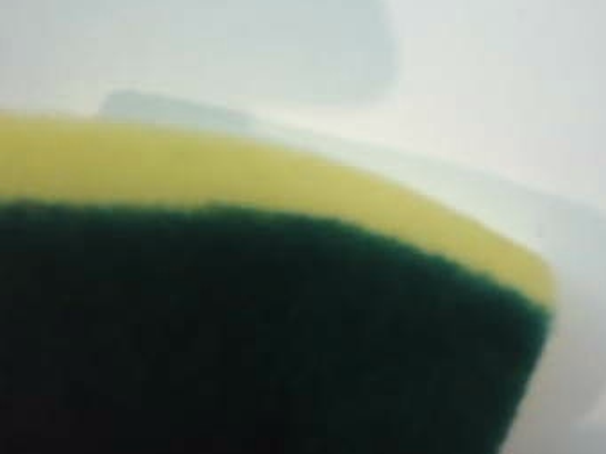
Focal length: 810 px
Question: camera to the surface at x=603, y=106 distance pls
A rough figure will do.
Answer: 9 cm

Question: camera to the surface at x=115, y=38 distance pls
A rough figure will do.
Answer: 11 cm

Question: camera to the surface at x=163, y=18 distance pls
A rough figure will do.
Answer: 11 cm

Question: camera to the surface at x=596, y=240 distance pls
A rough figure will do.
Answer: 10 cm

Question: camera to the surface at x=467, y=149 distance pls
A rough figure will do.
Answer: 10 cm

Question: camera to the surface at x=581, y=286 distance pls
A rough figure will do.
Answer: 10 cm

